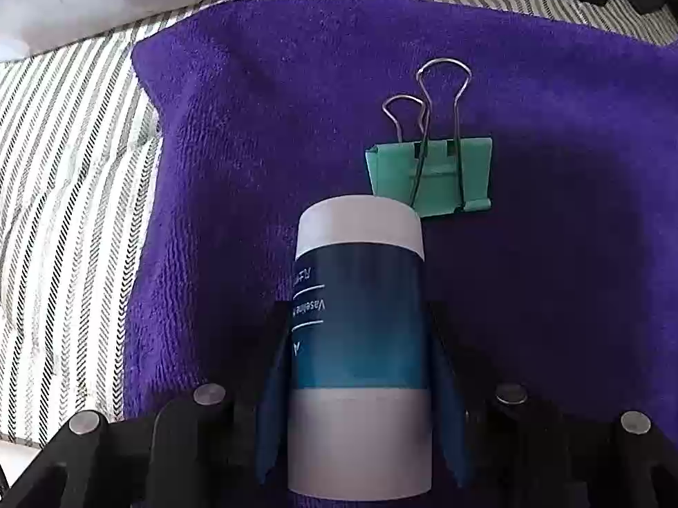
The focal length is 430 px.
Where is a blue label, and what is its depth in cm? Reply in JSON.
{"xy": [359, 323], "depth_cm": 9.3}
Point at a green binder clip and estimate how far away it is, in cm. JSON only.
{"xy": [432, 176], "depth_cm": 14.0}
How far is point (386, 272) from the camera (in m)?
0.100
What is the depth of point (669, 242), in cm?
15.6
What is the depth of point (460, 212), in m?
0.149
